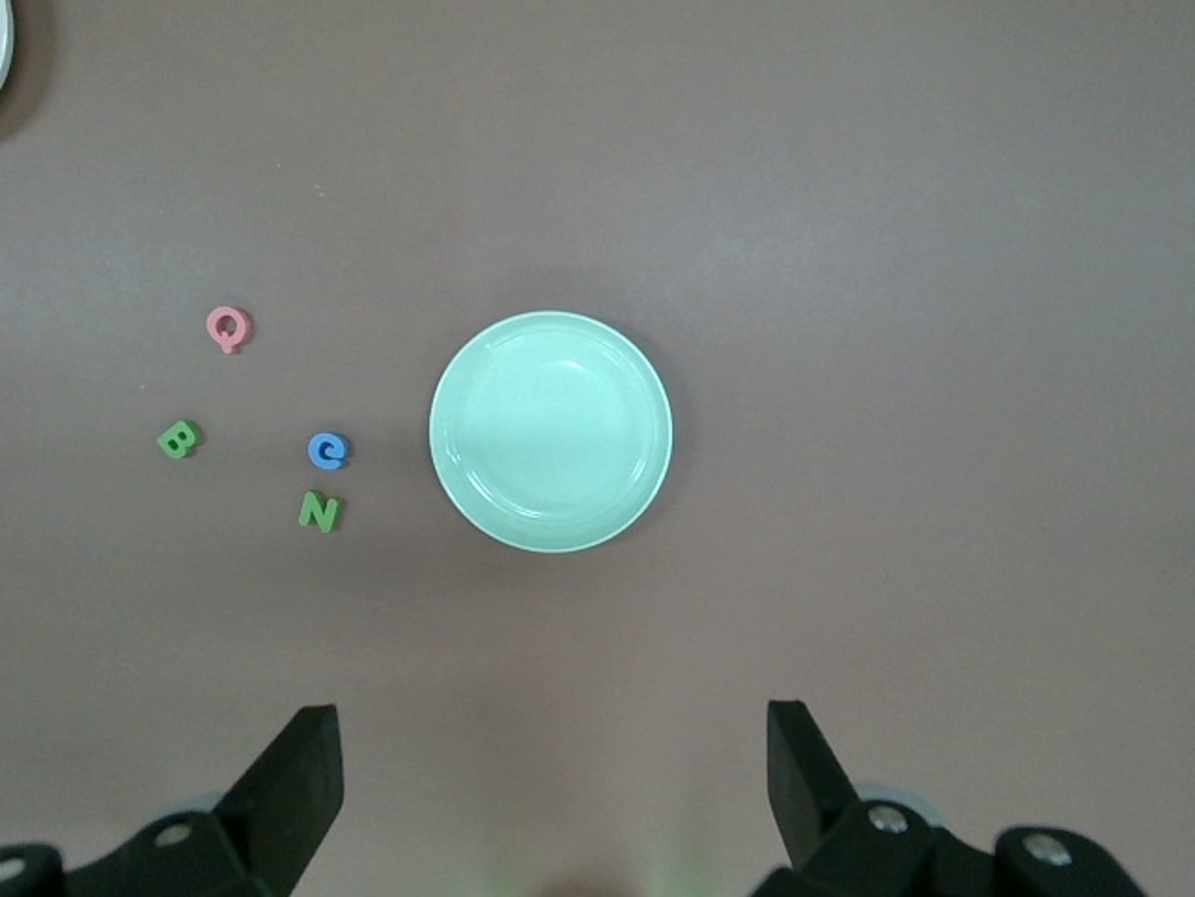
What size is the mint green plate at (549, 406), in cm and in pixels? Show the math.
Actual size: about 19.7 cm
Opposite edges: (430, 432), (671, 432)
Apparent size = 671 - 430 = 241 px
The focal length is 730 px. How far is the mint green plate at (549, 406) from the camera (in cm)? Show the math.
Distance from the camera = focal length * actual size / apparent size = 730 * 19.7 / 241 = 59.7 cm
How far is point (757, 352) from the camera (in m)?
0.601
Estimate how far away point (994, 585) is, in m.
0.627
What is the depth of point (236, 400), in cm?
61.8
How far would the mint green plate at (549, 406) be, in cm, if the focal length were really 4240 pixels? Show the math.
Distance from the camera = focal length * actual size / apparent size = 4240 * 19.7 / 241 = 346.6 cm
